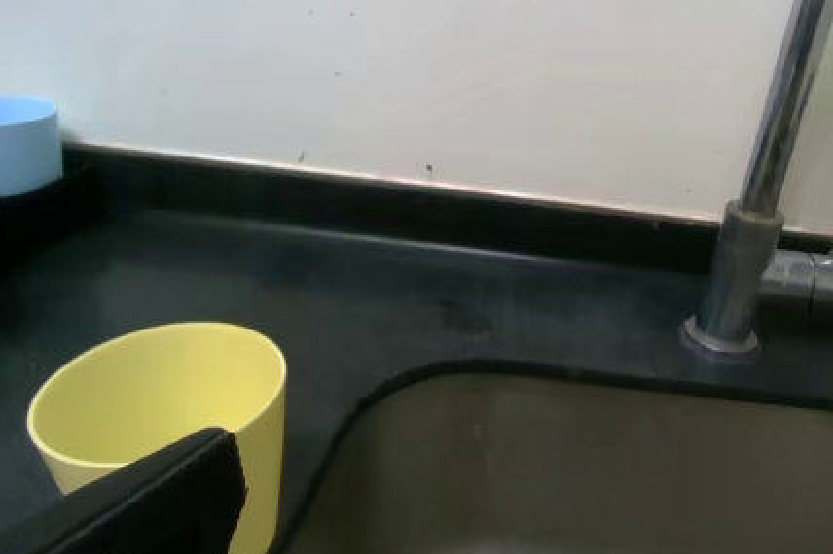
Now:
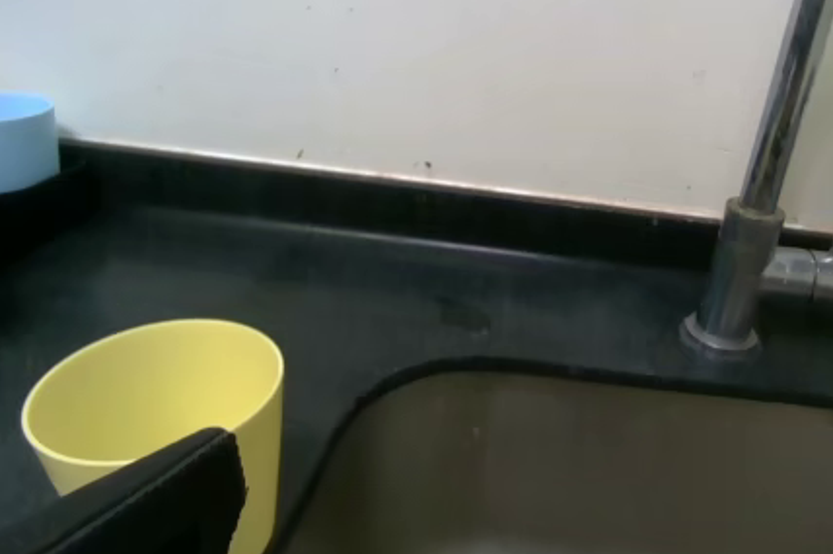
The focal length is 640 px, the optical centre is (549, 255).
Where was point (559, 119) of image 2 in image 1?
[560, 122]
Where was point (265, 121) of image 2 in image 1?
[267, 125]
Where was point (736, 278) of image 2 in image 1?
[736, 281]
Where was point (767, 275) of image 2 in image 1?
[767, 278]
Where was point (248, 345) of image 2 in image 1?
[250, 347]
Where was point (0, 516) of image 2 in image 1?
[6, 517]
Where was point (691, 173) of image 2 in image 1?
[691, 177]
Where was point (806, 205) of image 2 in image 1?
[805, 208]
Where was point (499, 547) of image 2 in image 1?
[500, 549]
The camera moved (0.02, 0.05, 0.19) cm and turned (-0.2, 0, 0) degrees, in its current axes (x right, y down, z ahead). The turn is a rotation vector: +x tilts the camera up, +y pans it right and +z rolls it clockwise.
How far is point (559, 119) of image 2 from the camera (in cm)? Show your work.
In image 1: (560, 122)
Lens distortion: small
Without the rotation = (560, 122) rotated by (0.2, 0, 0) degrees = (560, 120)
Disparity in x = 560 − 559 = 1 px, too small to triangulate
Depth by eye ≈ 48.3 cm
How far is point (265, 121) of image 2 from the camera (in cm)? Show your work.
In image 1: (267, 125)
Lens distortion: small
Without the rotation = (267, 125) rotated by (0.2, 0, 0) degrees = (267, 123)
Disparity in x = 267 − 265 = 2 px, too small to triangulate
Depth by eye ≈ 49.0 cm
